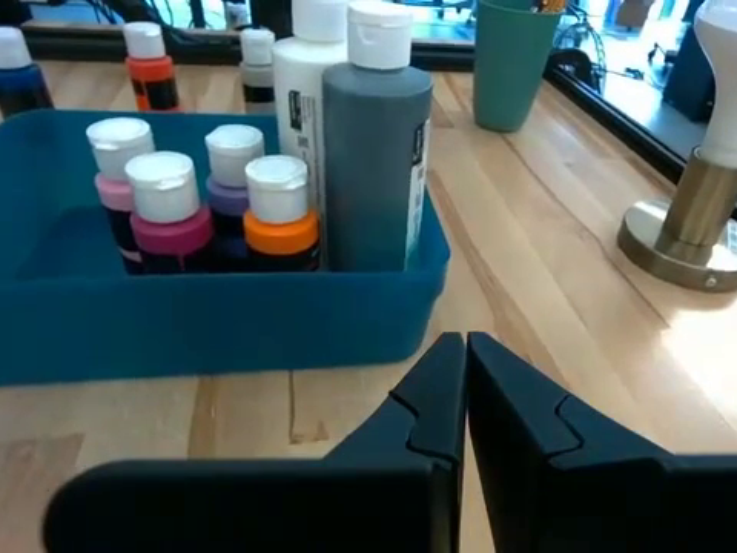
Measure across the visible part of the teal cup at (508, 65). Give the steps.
True size ≈ 7.0 cm
Opposite edges: (474, 63), (543, 67)
Apparent size = √((543 − 474)² + (67 − 63)²) = 69 px
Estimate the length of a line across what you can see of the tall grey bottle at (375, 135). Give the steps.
True size ≈ 4.6 cm
Opposite edges: (324, 135), (427, 135)
Apparent size = 427 − 324 = 103 px
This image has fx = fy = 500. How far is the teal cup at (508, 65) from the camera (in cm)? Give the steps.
Depth = focal length × true size / apparent size = 500 × 7.0 / 69 = 50.7 cm
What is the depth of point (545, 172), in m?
0.48
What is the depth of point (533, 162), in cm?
49.6
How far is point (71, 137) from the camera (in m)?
0.34
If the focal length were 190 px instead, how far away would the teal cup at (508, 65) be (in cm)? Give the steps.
Depth = focal length × true size / apparent size = 190 × 7.0 / 69 = 19.3 cm
